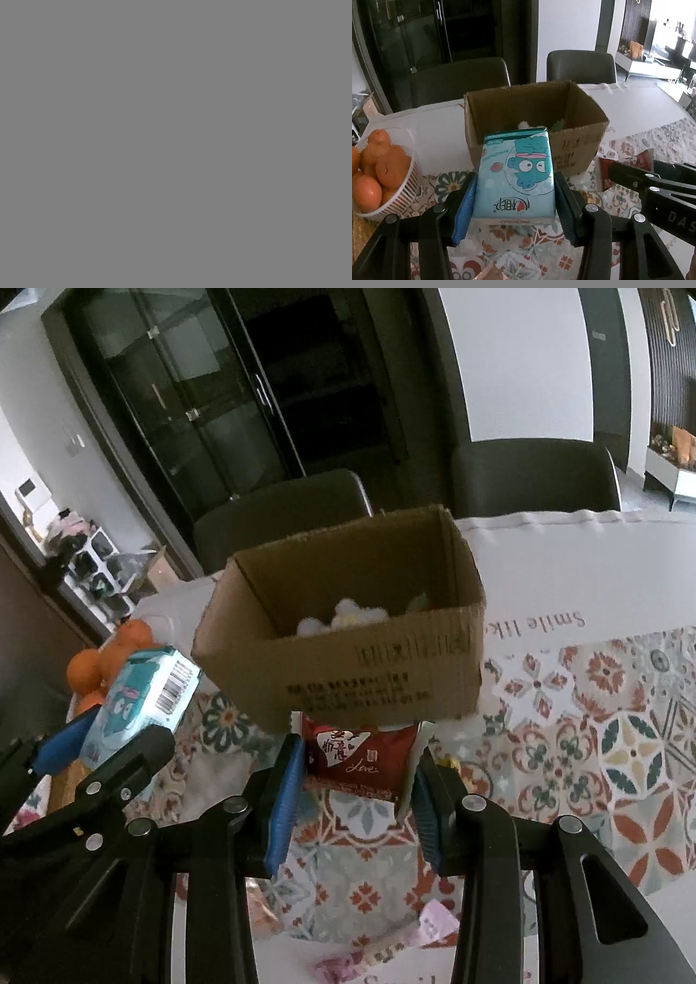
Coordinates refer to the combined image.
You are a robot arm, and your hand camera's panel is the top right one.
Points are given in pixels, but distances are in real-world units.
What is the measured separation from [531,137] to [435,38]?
1463 mm

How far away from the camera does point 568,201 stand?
0.274ft

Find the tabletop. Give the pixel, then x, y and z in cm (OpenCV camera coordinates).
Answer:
(641, 116), at (45.0, -8.3, 53.2)

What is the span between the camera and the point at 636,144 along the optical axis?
0.439 meters

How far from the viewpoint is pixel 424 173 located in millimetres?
362

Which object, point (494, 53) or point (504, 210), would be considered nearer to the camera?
point (504, 210)

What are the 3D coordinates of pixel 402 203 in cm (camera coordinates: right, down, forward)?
(-25.0, 13.7, 27.0)

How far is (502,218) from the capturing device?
94 millimetres

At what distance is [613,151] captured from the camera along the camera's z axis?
0.421 metres

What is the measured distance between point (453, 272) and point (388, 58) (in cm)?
167.7

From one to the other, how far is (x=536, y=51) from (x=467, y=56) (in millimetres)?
622

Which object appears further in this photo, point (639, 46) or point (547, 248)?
point (639, 46)

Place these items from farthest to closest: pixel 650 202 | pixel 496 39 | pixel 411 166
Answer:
pixel 496 39
pixel 411 166
pixel 650 202

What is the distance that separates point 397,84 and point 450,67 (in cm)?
124.5

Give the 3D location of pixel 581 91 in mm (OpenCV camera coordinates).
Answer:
(121, -99, 334)

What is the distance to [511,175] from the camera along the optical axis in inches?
4.25

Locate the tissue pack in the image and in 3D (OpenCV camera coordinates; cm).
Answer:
(517,177), at (-0.4, 2.4, 10.7)

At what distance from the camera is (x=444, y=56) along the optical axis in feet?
3.997

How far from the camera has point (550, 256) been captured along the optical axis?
0.255m
